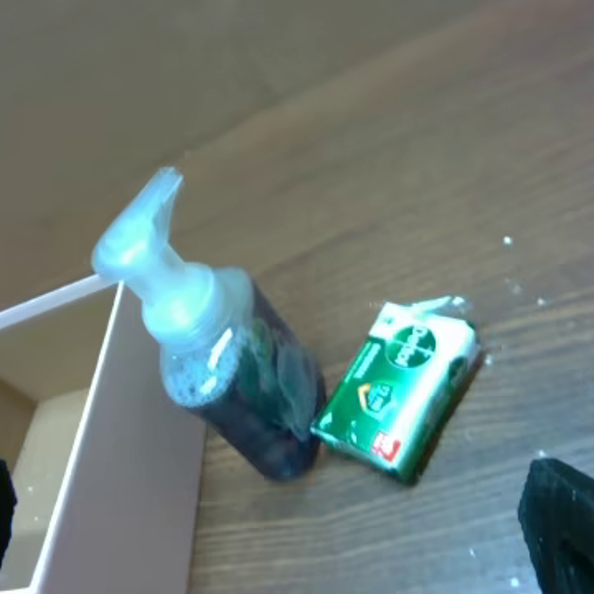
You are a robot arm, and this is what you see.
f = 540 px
Hauling the pump bottle at column 230, row 372 over to the green packet at column 406, row 396, which side of the pump bottle at column 230, row 372 is the trailing side, left or right?
=> left
If the pump bottle at column 230, row 372 were pushed toward the left edge of the photo, would it get horizontally farther from the green packet at column 406, row 396?
=> yes
